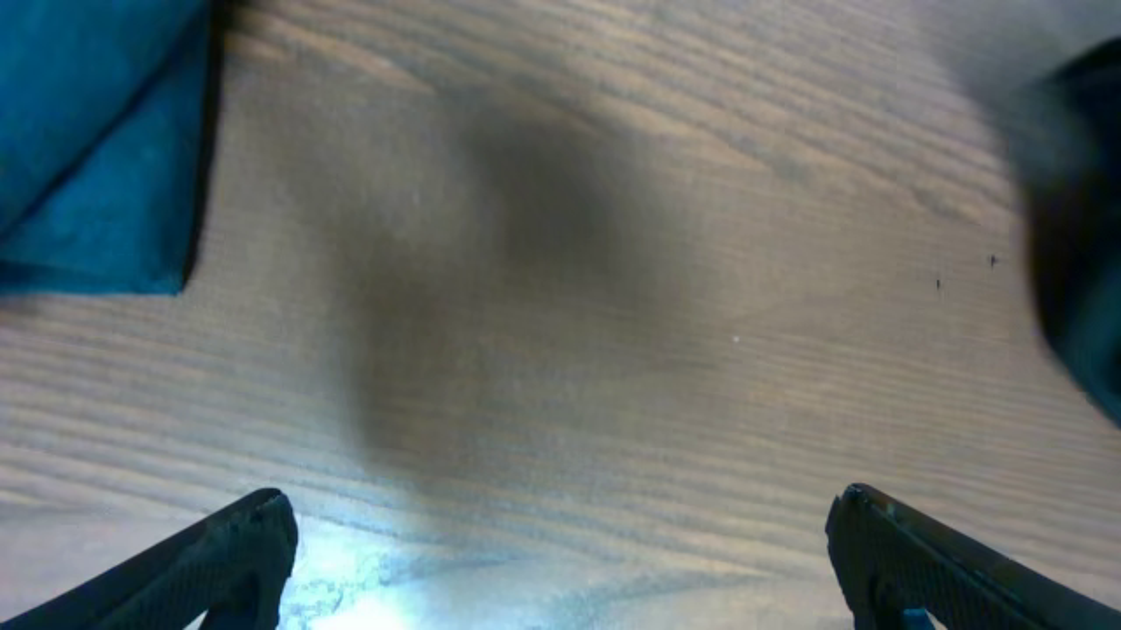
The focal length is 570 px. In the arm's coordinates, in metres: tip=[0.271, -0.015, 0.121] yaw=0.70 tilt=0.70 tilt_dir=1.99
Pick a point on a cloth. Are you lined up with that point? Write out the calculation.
Cloth: pixel (102, 58)
Spot straight below the gripper: (485, 471)
Offset right in the picture ≈ -0.120 m
Offset up in the picture ≈ 0.118 m
Picture right, in the arm's axes = (cos(yaw), sin(yaw)) = (cos(0.70), sin(0.70)) = (0.765, 0.644)
Picture up, in the arm's axes = (-sin(yaw), cos(yaw)) = (-0.644, 0.765)
Move = offset right × picture right + offset up × picture up = -0.120 × (0.765, 0.644) + 0.118 × (-0.644, 0.765) = (-0.168, 0.013) m
Target = tip + move = (0.271, -0.015) + (-0.168, 0.013) = (0.103, -0.002) m
Length of the move = √((-0.168)² + 0.013²) = 0.169 m
Lined up (within 0.02 m)? 0.169 ≥ 0.02, so no
